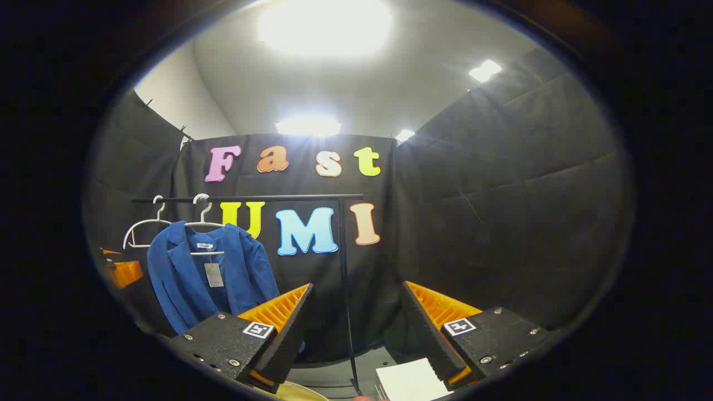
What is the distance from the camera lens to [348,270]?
99.0 cm

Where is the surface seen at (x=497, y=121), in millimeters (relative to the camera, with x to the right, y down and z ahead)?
(555, -381, 468)

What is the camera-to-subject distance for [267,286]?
0.457m

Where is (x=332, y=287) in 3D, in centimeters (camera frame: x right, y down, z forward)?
(-14.9, 53.1, 91.1)

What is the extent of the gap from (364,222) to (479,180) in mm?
738

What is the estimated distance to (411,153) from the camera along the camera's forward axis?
1.176 metres

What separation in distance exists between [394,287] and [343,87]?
2612mm

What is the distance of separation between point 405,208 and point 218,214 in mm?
1219

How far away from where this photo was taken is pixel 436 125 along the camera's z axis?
894 millimetres

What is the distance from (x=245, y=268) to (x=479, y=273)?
0.830m

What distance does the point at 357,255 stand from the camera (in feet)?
3.413

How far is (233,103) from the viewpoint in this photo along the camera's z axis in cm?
185.5

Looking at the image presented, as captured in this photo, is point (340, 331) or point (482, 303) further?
point (340, 331)

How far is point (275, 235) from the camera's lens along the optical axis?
3.046 feet

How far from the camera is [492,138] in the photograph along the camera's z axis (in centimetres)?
51.5

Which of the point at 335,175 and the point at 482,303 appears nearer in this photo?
the point at 482,303

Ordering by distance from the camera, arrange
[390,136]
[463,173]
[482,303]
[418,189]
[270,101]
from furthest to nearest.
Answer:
1. [270,101]
2. [390,136]
3. [418,189]
4. [463,173]
5. [482,303]
